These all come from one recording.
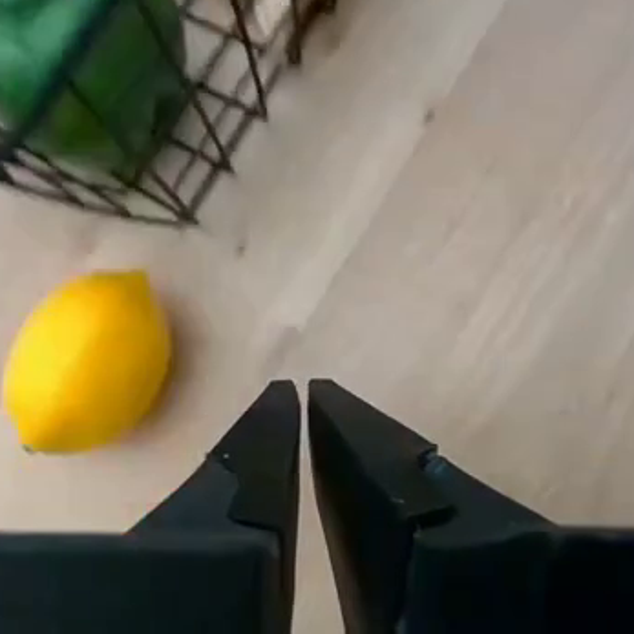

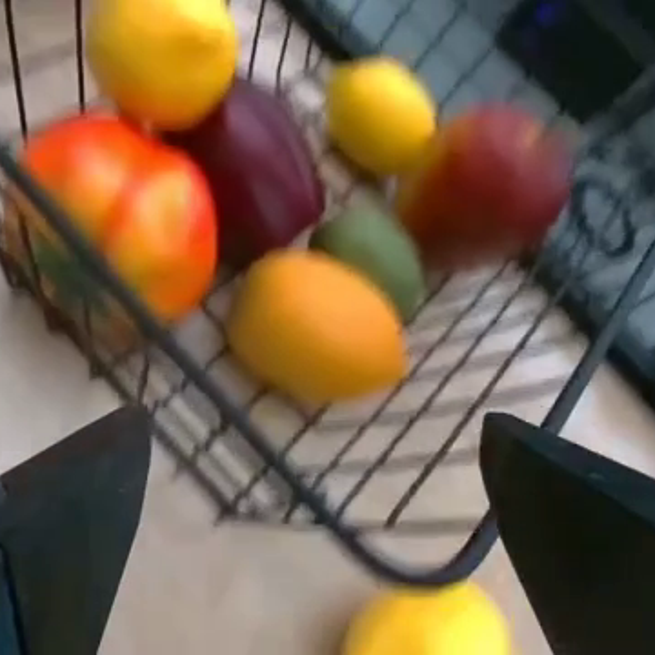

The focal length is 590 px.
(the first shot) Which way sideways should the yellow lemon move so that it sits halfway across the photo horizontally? right
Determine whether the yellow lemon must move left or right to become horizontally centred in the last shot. left
